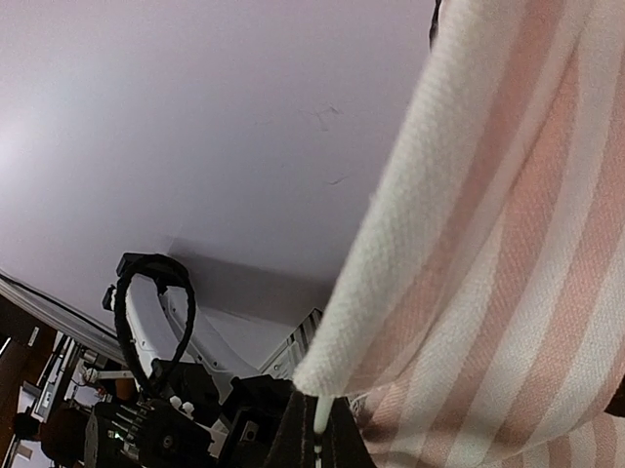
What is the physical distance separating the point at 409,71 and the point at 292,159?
0.747 feet

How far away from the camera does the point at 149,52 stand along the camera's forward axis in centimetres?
37.0

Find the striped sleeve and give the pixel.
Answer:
(488, 244)

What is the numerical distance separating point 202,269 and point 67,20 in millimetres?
457

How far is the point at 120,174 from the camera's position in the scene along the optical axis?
17.19 inches

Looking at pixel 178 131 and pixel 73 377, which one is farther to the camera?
pixel 73 377

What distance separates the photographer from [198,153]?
1.485ft

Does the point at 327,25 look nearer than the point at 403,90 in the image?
Yes

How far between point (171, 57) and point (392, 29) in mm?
318

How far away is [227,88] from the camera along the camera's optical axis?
419mm

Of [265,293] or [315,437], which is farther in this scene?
[265,293]

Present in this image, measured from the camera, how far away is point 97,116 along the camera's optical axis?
390 mm

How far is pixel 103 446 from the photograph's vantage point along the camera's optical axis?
16.8 cm

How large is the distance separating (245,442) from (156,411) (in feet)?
0.239

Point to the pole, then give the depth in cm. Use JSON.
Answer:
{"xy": [319, 415], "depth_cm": 7.7}

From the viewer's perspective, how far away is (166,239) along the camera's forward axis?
1.646ft

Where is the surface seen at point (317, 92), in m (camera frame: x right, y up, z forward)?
(0.005, 0.200, 0.447)

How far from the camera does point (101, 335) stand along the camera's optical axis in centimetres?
52.8

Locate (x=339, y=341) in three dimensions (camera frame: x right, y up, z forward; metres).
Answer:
(0.006, -0.025, 0.073)
